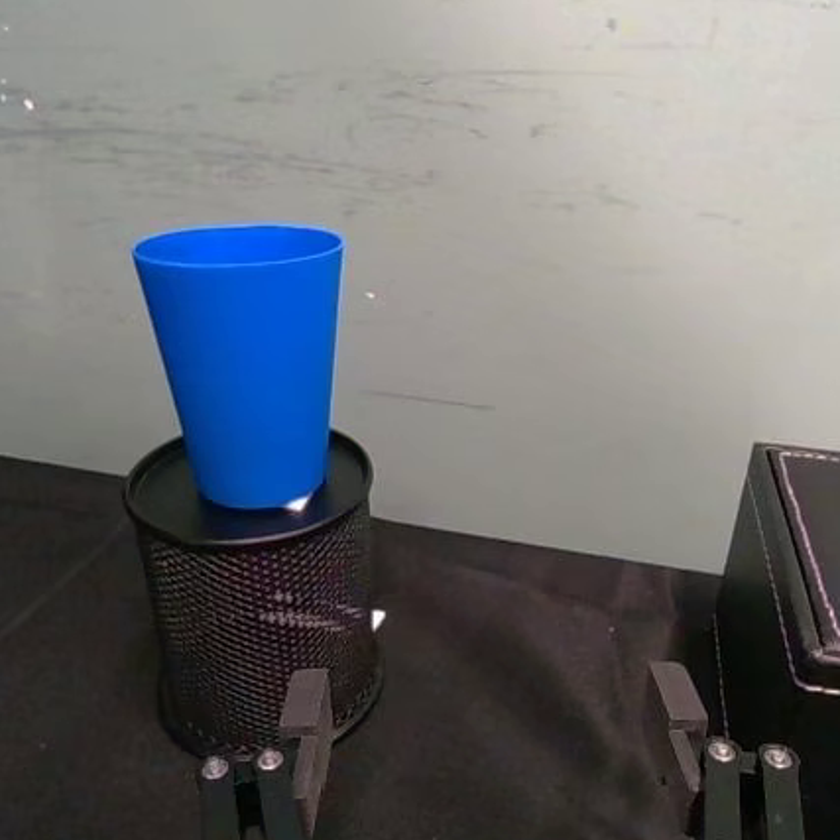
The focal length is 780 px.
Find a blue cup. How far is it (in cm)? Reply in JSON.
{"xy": [242, 298], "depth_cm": 21.0}
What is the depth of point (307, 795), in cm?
13.4
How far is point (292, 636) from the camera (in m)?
0.251
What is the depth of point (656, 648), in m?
0.332
